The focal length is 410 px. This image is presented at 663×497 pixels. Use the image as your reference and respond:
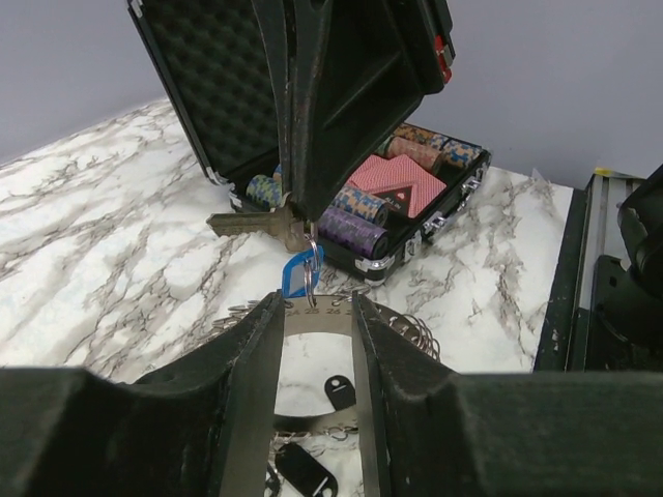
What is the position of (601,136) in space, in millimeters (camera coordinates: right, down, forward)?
(372, -163, 559)

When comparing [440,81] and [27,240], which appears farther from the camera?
[27,240]

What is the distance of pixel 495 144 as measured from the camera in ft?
2.078

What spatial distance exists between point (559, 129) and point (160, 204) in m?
0.558

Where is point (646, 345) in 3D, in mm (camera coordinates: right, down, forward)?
(264, 78, 339)

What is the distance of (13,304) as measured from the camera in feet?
1.222

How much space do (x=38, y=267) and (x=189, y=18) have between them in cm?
30.3

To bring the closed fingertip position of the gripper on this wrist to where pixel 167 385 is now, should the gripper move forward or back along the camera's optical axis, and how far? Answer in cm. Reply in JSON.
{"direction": "back", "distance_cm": 8.2}

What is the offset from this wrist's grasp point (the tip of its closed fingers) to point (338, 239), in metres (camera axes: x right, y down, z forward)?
(0.010, -0.032, 0.258)

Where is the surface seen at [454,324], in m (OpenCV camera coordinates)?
(0.110, 0.066, 0.373)

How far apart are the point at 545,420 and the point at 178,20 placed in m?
0.495

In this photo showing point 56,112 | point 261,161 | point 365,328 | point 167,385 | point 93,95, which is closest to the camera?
point 167,385

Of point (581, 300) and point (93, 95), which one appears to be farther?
point (93, 95)

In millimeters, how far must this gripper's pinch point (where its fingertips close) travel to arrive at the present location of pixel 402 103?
101

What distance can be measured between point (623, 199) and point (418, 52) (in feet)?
1.695

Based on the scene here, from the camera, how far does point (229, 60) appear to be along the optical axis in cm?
47.1

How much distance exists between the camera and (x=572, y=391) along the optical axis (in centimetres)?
3.3

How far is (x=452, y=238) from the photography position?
0.468m

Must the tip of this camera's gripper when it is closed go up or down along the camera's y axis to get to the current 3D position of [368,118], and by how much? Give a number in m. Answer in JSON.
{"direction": "up", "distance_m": 0.078}

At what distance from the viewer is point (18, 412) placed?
3.2 cm

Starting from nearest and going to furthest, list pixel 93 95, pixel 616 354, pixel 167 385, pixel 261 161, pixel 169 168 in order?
pixel 167 385 < pixel 616 354 < pixel 261 161 < pixel 169 168 < pixel 93 95

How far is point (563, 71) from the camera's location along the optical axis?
0.533 meters

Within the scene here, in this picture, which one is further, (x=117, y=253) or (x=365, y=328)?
(x=117, y=253)

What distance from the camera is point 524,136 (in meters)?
0.607

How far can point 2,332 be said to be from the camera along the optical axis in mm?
349

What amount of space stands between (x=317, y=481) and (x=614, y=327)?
11.39 inches
